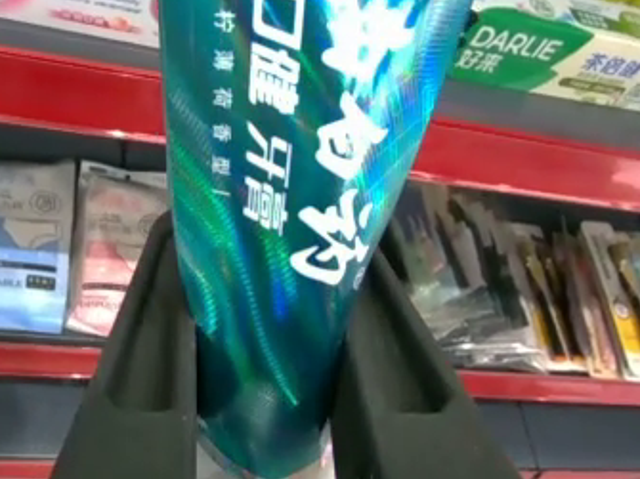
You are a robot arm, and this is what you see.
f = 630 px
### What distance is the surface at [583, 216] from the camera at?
Approx. 1.088 m

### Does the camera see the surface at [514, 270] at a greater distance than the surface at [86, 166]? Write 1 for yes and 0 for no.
1

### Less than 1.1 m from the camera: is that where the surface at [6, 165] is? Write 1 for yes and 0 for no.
1

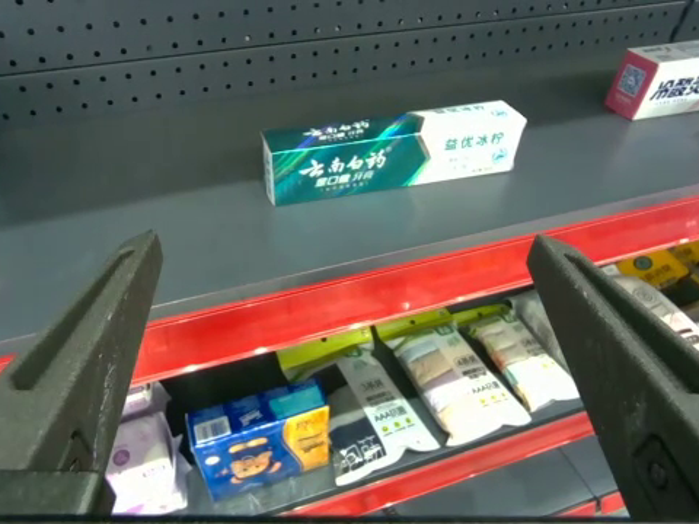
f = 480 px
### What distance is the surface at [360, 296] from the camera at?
Approx. 0.338 m

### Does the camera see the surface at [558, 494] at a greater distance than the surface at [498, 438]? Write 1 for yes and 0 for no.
1

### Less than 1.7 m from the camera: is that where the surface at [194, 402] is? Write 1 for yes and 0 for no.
1

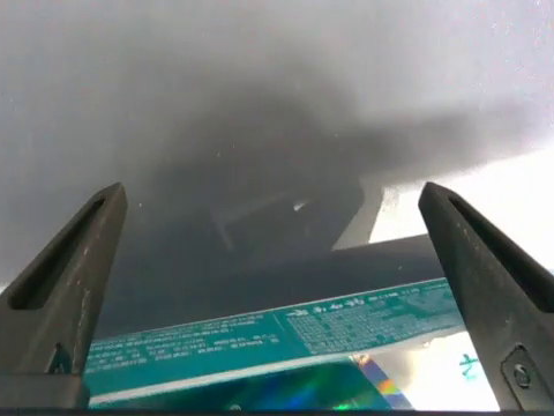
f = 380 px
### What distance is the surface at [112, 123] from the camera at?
Approx. 0.135 m

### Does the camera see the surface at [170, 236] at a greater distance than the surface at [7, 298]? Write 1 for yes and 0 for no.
1

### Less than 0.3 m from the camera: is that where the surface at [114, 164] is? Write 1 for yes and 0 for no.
1

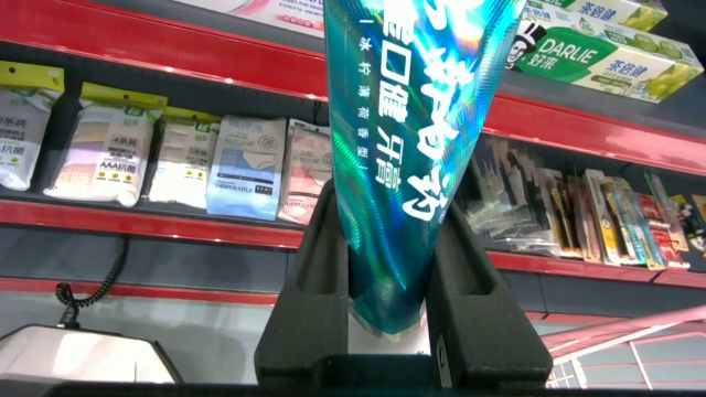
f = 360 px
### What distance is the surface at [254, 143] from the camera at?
Approx. 0.681 m

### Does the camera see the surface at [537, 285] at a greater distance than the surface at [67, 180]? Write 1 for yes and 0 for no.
1

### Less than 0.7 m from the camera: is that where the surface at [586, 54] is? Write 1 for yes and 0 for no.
1

